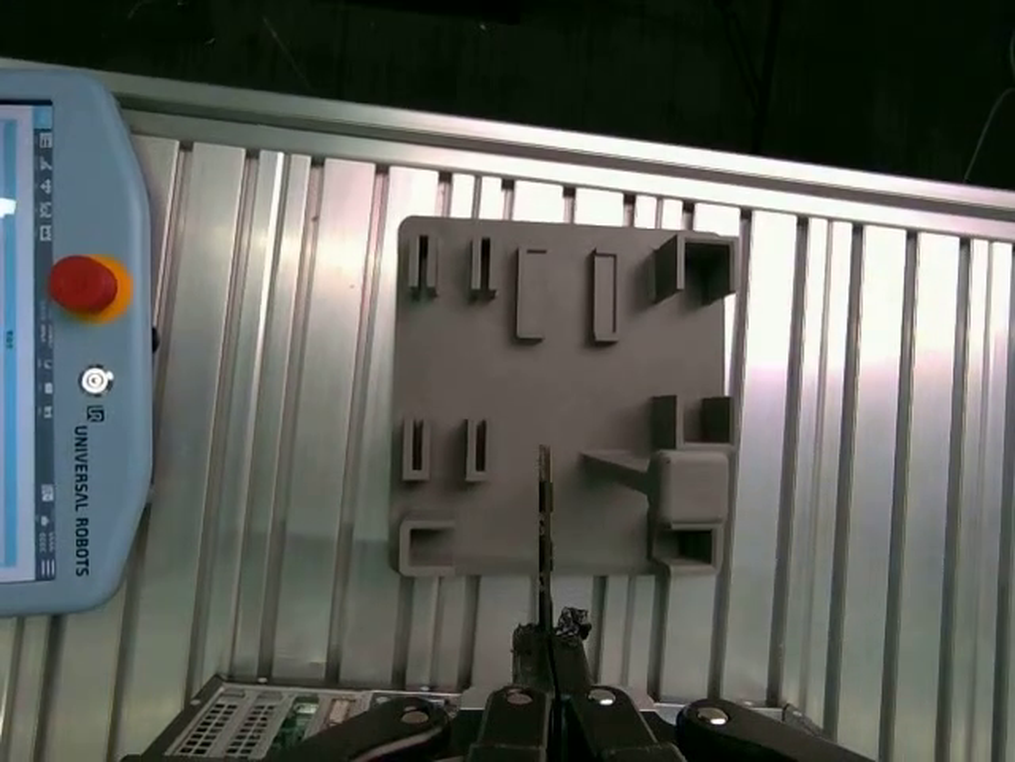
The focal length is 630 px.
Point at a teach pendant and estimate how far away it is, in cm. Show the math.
Position in the image: (64, 351)
Endpoints: (76, 72), (76, 611)
Apparent size = 611 - 72 = 539 px
True size ≈ 29.2 cm
Depth = focal length · true size / apparent size = 630 · 29.2 / 539 = 34.1 cm
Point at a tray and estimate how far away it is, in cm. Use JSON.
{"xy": [555, 399], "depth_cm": 38.5}
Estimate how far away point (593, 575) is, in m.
0.387
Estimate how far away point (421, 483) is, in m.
0.375
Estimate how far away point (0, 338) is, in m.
0.332
